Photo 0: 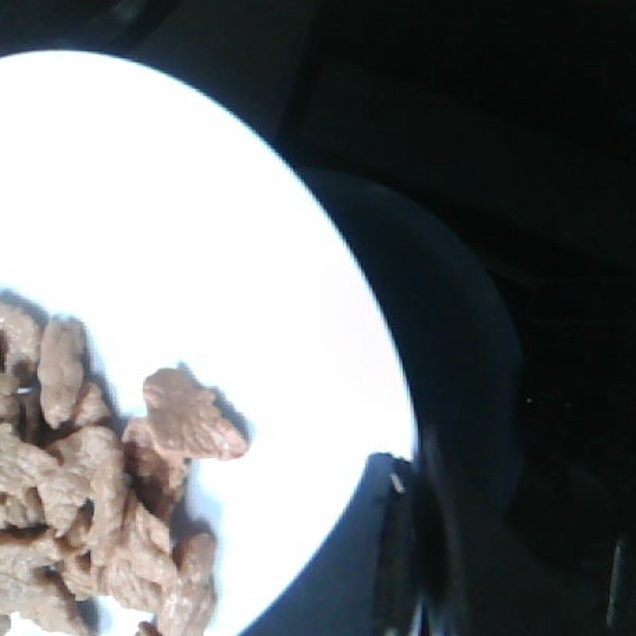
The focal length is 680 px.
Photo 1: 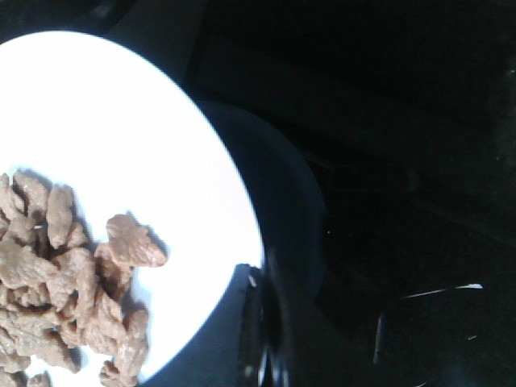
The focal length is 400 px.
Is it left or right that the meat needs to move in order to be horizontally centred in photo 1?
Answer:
right
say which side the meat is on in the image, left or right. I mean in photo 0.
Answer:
left
